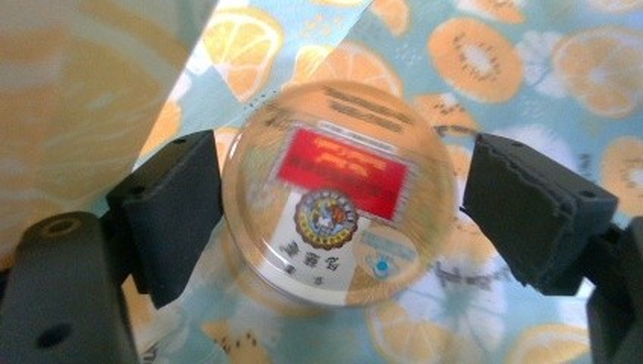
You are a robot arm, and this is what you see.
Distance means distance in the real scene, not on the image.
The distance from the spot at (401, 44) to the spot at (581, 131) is 9 cm.
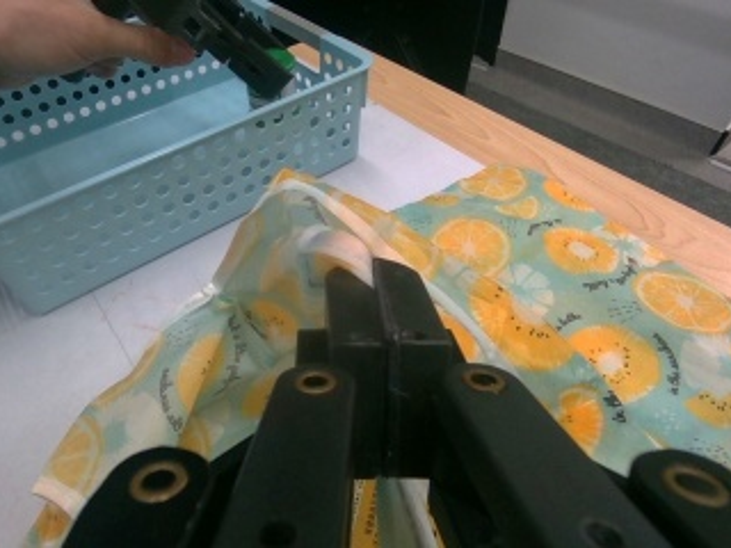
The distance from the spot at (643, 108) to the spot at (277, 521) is 179 cm.
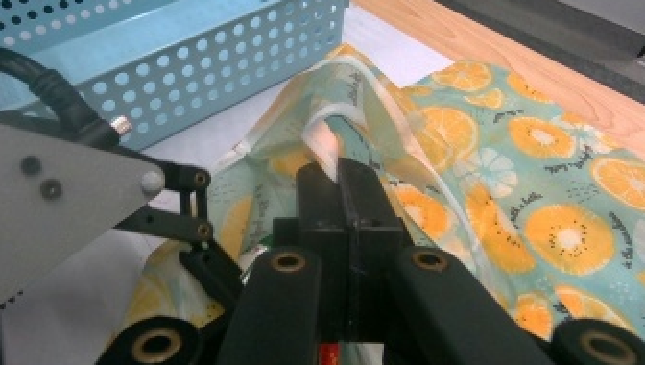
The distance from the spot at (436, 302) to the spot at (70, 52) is 45 cm.
